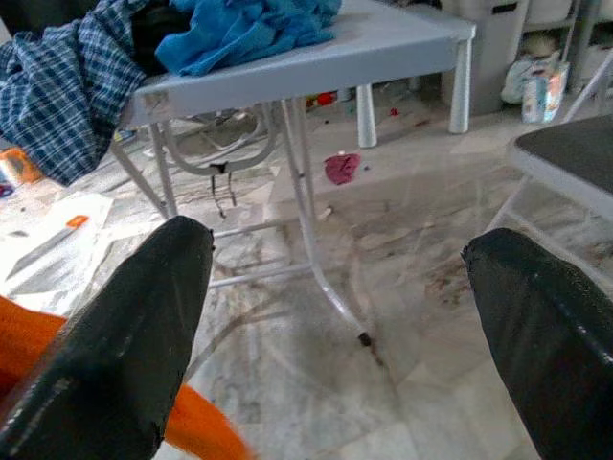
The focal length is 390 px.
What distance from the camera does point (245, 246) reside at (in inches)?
53.26

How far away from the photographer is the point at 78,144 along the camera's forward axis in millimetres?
455

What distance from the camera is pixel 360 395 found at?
0.889 m

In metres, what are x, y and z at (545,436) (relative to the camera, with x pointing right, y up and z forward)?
(0.044, -0.039, 0.072)

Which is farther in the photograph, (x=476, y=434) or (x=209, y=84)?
(x=476, y=434)

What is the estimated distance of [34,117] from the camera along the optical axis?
0.453 metres

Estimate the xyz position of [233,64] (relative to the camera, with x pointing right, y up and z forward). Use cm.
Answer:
(-9.3, 20.5, 49.4)

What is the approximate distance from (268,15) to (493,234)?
19.86 inches

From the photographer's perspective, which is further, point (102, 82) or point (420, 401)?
point (420, 401)

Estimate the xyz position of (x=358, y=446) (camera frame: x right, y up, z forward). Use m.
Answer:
(0.109, -0.460, 0.814)

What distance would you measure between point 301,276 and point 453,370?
0.497m

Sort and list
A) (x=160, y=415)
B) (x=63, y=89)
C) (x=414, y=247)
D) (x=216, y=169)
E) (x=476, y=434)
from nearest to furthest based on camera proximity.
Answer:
(x=160, y=415), (x=63, y=89), (x=476, y=434), (x=216, y=169), (x=414, y=247)

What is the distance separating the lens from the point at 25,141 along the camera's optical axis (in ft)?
1.483

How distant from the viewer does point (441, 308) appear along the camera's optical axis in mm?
1033

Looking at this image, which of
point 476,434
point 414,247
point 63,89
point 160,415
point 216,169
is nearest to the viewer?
point 160,415

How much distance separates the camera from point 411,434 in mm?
816

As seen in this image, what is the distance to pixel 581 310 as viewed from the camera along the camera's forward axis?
63 mm

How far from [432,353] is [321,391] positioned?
28.2 cm

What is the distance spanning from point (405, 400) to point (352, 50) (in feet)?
2.408

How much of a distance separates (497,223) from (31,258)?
5.237 feet

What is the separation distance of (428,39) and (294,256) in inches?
34.49

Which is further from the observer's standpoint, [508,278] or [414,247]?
[414,247]

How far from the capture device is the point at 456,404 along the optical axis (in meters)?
0.846
